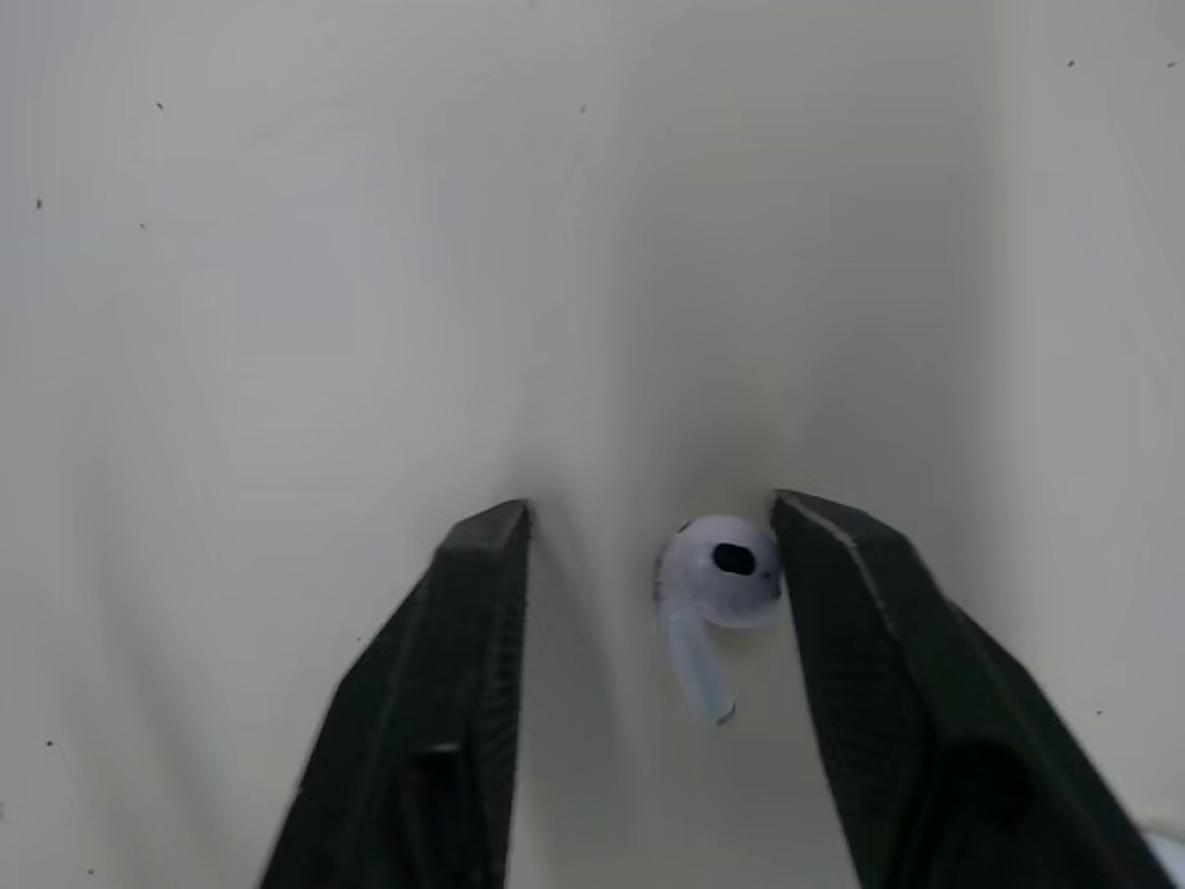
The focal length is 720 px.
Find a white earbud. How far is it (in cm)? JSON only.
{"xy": [717, 575], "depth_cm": 9.5}
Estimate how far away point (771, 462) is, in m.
0.101
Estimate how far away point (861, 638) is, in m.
0.070
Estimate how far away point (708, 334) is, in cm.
9.8
